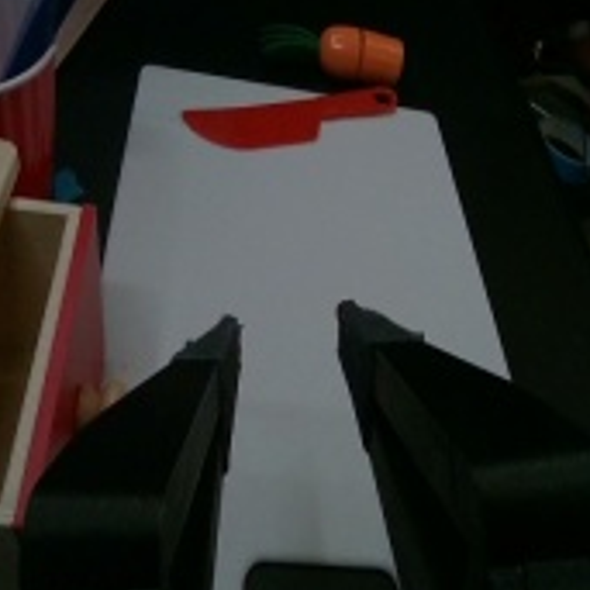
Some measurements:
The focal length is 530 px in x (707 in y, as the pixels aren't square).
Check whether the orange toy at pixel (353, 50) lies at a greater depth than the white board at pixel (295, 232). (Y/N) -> Y
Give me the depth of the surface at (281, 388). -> ~31.7 centimeters
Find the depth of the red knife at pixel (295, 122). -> ~44.0 centimeters
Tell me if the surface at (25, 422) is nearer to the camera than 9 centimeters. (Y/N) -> N
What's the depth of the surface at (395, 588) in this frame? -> ~27.7 centimeters
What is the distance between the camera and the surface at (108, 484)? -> ~7.5 centimeters
